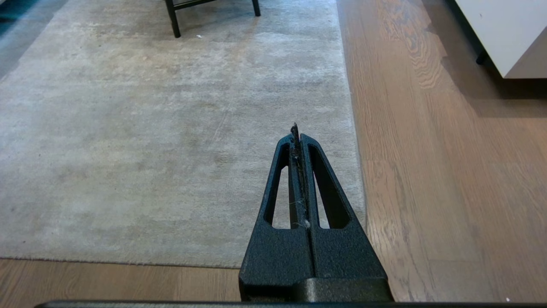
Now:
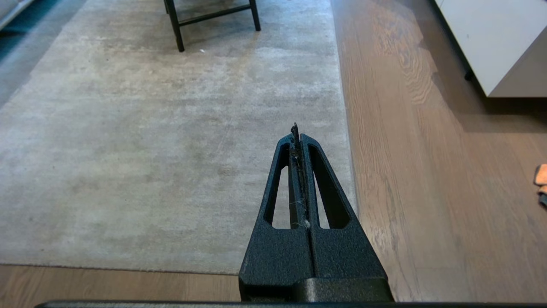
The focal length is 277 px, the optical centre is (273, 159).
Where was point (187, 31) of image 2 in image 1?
[184, 17]
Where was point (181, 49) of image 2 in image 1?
[177, 35]
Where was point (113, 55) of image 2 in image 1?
[106, 41]
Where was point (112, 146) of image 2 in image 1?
[102, 133]
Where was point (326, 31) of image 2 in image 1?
[329, 16]
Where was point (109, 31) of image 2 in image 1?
[102, 18]
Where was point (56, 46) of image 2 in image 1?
[46, 32]
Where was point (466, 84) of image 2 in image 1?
[478, 68]
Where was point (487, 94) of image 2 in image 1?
[503, 75]
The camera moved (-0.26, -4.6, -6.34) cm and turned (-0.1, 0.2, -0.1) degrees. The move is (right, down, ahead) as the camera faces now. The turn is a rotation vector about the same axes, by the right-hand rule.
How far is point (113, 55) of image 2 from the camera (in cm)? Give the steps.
Same point in image 1: (106, 41)
Lens distortion: small
Without the rotation = (106, 41) rotated by (0.1, -0.2, 0.1) degrees = (105, 40)
Shift in y = 40 - 55 = -15 px
Pixels from centre = 40 - 159 = -119 px
Depth = (focal length × move down - pixels from centre × move ahead) / shift = (277 × (-4.6) - (-119) × (-6.34)) / (-15) = (-1274.2 - 754.46) / (-15) = -2028.66 / (-15) = 135.2 cm
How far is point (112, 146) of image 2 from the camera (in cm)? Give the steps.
Same point in image 1: (102, 133)
Lens distortion: small
Without the rotation = (102, 133) rotated by (0.1, -0.2, 0.1) degrees = (101, 132)
Shift in y = 132 - 146 = -14 px
Pixels from centre = 132 - 159 = -27 px
Depth = (focal length × move down - pixels from centre × move ahead) / shift = (277 × (-4.6) - (-27) × (-6.34)) / (-14) = (-1274.2 - 171.18) / (-14) = -1445.38 / (-14) = 103.2 cm
